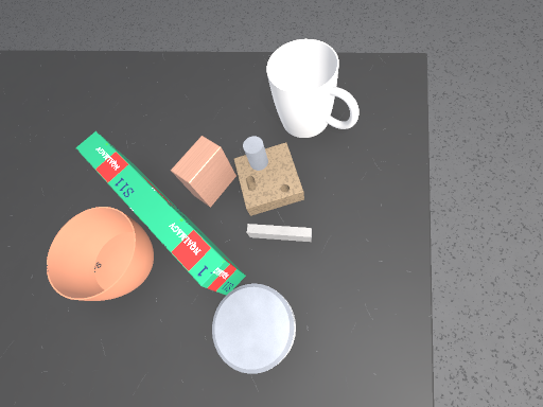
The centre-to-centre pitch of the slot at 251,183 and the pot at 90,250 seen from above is 0.191 meters.
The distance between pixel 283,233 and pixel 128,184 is 0.179 meters.
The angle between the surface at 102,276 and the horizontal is 1°.
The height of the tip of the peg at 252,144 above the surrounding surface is 0.040 meters.
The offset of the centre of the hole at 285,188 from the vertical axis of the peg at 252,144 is 0.051 meters.
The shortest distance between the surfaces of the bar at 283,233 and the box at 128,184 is 0.037 meters.
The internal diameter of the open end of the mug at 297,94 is 0.079 meters.
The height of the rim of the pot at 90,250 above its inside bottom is 0.061 meters.
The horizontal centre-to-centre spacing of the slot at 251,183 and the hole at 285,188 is 0.044 meters.
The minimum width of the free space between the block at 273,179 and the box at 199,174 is 0.005 meters.
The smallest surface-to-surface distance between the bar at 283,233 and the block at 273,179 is 0.018 meters.
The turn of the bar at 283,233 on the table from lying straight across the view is 7°.
